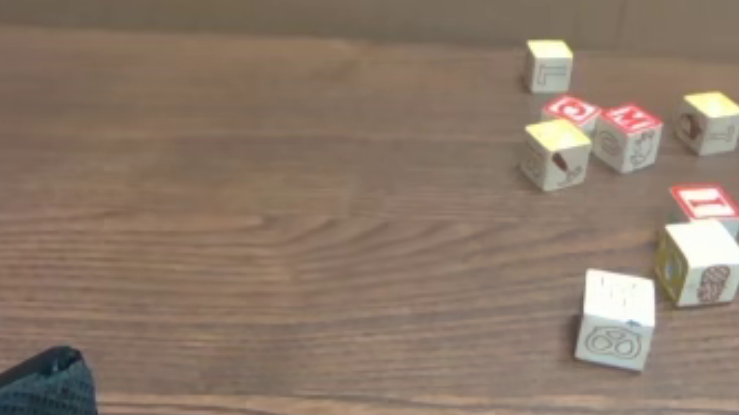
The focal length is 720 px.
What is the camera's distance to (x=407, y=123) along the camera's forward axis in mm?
491

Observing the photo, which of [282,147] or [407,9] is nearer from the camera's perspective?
[282,147]

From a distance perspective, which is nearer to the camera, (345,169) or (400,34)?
(345,169)

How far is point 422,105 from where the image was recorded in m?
0.513

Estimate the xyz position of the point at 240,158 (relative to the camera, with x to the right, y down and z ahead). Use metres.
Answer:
(-0.077, -0.031, 0.455)

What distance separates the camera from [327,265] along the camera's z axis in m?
0.374

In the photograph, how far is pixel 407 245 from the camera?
1.267 ft

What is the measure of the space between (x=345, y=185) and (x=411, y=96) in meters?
0.125

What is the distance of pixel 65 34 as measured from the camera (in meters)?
0.615

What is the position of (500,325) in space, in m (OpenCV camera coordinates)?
(0.062, 0.054, 0.338)

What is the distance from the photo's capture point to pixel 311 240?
1.283ft

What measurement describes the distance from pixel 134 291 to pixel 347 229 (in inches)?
4.27

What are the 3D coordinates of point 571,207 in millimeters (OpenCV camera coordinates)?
(118, 0, 412)

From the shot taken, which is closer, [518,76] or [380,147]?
[380,147]

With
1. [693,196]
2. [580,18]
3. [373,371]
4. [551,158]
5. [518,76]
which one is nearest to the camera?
[373,371]

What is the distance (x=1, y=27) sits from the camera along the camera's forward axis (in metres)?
0.628

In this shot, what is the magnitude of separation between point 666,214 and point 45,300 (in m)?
0.326

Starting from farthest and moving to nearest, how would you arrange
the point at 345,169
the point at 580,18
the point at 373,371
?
the point at 580,18 → the point at 345,169 → the point at 373,371

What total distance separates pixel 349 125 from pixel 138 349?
8.37 inches

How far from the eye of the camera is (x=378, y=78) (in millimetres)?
547

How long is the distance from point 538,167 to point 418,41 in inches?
9.38

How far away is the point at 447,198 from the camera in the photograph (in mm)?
420

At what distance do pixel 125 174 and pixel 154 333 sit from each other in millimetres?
136
